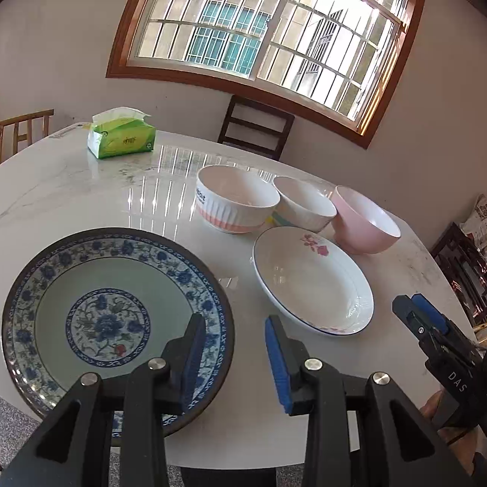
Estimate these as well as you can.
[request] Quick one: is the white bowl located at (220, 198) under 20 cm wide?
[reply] yes
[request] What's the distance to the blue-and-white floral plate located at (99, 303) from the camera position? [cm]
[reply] Roughly 17.2 cm from the viewpoint.
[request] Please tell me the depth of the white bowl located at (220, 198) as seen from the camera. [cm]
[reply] Estimated at 25.5 cm.
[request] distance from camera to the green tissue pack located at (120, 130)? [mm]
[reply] 371 mm.
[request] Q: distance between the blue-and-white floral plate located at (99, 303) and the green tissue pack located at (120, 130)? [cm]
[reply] ~37.5 cm
